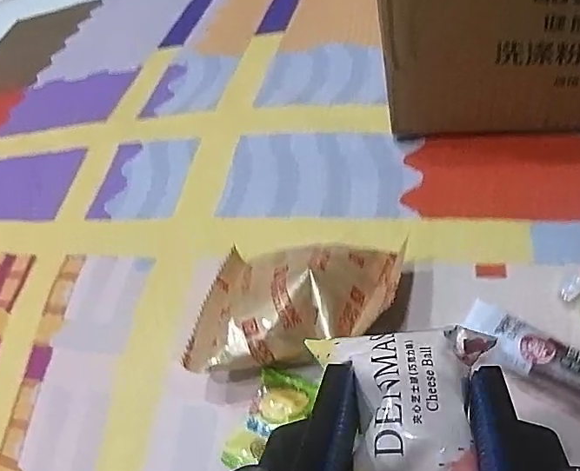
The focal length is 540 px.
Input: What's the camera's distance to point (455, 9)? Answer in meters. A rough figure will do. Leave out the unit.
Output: 0.21
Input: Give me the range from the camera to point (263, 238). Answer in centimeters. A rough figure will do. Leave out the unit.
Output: 26
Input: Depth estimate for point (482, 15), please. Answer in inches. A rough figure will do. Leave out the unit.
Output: 8
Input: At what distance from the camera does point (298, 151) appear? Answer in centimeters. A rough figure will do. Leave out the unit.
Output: 30
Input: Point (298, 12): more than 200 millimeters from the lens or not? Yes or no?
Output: yes
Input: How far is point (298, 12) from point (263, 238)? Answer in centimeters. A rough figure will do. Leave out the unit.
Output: 23
